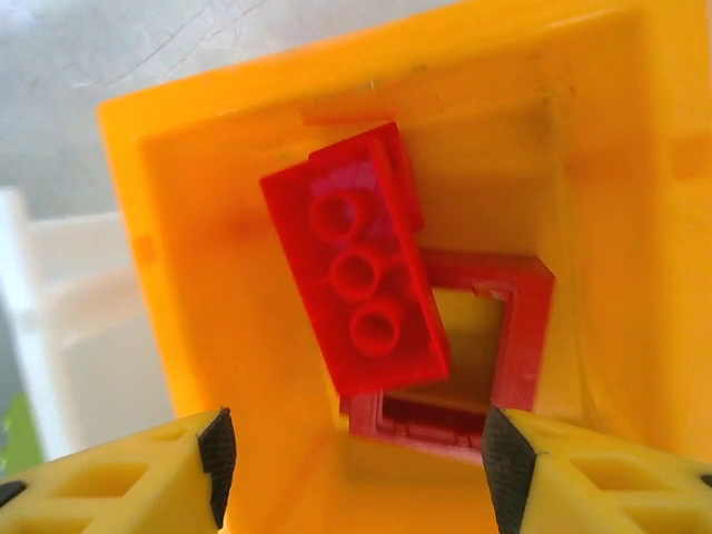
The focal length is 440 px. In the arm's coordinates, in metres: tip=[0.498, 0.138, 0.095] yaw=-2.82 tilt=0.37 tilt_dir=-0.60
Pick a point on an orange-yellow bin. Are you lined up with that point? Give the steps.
Orange-yellow bin: at (552, 117)
Spot straight below the gripper: (380, 380)
Offset right in the image ≈ 0.049 m
Offset up in the image ≈ 0.074 m
Image right, in the arm's axes = (cos(yaw), sin(yaw)) = (cos(-2.82), sin(-2.82)) = (-0.949, -0.316)
Image up, in the arm's axes = (-sin(yaw), cos(yaw)) = (0.316, -0.949)
Move = offset right · image right + offset up · image up = 0.049 · (-0.949, -0.316) + 0.074 · (0.316, -0.949) = (-0.023, -0.086) m
New position = tip + move = (0.498, 0.138) + (-0.023, -0.086) = (0.475, 0.052) m
Length of the move = √((-0.023)² + (-0.086)²) = 0.089 m
Lined up (within 0.02 m)? 0.089 ≥ 0.02, so no
